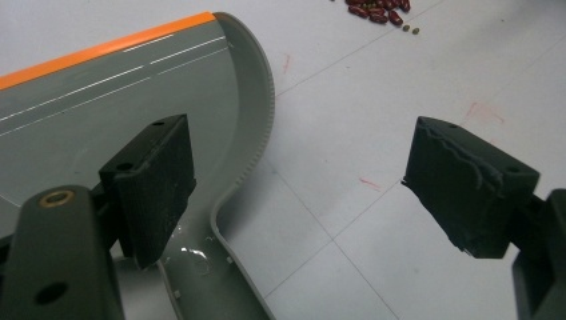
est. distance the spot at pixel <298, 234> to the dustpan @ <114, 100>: 5 inches
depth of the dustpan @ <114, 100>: 7 inches
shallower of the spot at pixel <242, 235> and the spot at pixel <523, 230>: The spot at pixel <523, 230>
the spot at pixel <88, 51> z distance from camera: 7 inches
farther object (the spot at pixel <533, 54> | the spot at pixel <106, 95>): The spot at pixel <533, 54>
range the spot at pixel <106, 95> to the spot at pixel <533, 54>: 13 inches
